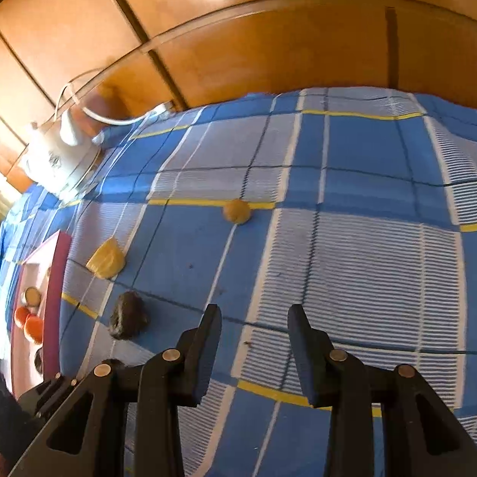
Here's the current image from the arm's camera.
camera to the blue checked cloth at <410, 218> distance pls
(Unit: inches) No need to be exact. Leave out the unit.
7
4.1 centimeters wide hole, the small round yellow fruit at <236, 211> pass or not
yes
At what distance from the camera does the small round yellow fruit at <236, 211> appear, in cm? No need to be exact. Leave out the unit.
21
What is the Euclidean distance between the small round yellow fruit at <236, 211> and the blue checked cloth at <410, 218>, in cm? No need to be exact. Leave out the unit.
16
